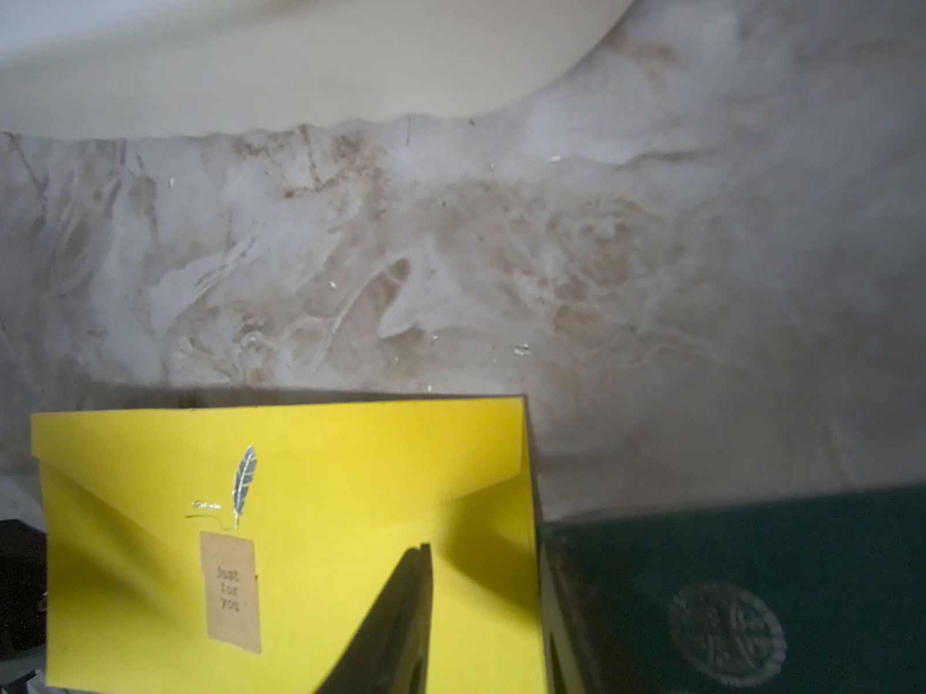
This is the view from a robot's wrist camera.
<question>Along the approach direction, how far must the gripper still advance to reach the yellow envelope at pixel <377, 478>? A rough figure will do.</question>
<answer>2 cm</answer>
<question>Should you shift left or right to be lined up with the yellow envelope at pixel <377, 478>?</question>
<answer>left</answer>
